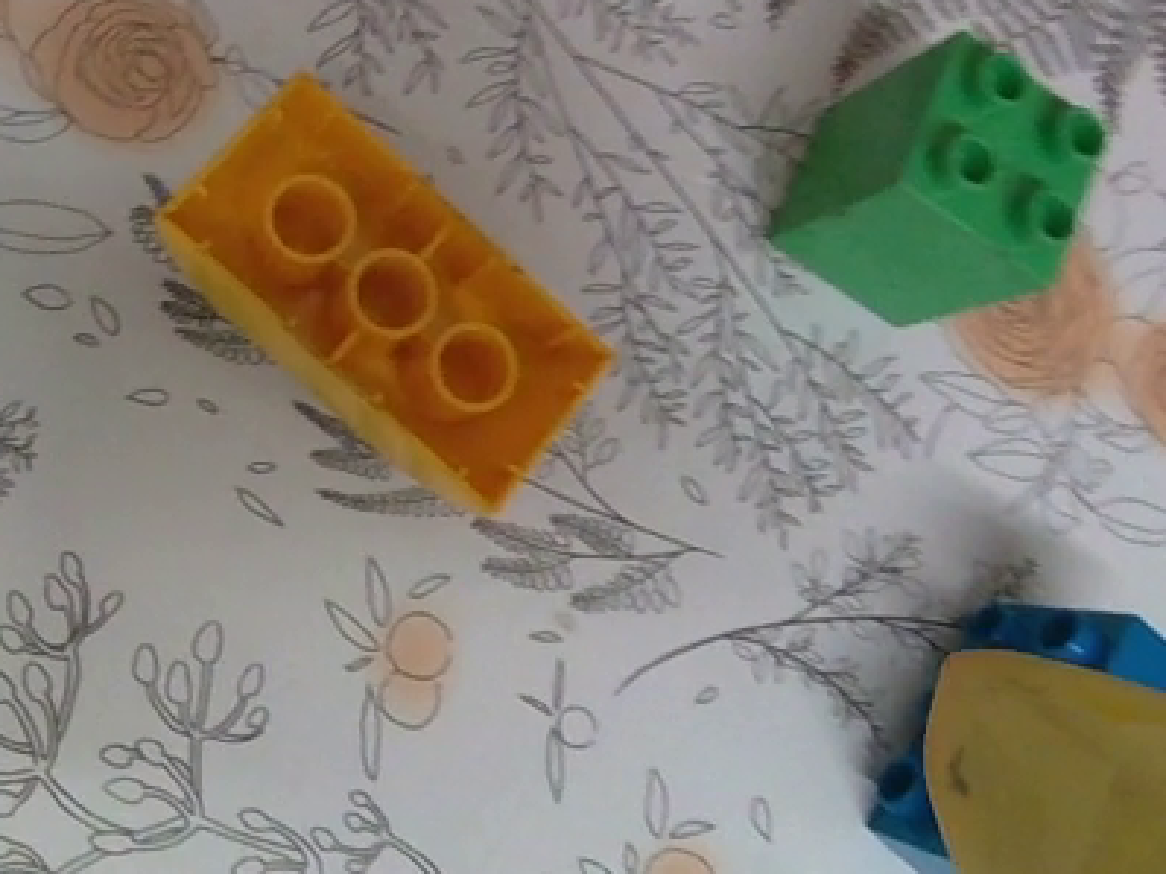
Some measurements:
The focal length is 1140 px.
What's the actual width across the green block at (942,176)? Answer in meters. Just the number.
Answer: 0.049
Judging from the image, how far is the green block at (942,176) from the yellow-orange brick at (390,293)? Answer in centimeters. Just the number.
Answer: 8.6
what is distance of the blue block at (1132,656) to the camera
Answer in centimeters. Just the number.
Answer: 17.7
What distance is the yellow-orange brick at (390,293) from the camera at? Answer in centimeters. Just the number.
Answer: 17.1
